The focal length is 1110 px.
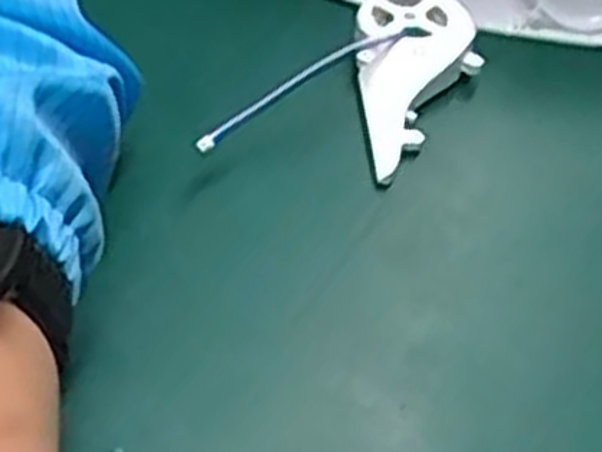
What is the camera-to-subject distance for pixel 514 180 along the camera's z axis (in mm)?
394

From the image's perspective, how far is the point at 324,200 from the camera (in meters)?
0.378

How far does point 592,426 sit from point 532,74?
6.37 inches

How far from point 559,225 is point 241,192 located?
0.357 feet

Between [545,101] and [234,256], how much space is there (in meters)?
0.149

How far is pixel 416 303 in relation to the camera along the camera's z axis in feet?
1.142

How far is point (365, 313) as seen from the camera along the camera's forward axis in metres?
0.343

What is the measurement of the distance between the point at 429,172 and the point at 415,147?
0.40 inches

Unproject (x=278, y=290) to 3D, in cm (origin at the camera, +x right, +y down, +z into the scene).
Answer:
(-0.7, 2.0, 34.6)

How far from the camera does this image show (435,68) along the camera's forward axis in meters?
0.411

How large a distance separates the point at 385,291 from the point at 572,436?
7.1cm

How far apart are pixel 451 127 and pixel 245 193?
0.085 m

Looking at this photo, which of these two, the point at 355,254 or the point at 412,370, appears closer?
the point at 412,370

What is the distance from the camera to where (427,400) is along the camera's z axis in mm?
323

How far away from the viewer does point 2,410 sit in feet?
0.739

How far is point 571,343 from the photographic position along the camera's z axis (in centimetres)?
34.4

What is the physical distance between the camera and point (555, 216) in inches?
15.13

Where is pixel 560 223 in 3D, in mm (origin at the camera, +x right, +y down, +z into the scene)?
(88, -1, 384)

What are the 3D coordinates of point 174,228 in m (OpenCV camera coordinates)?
(-0.041, 0.001, 0.360)
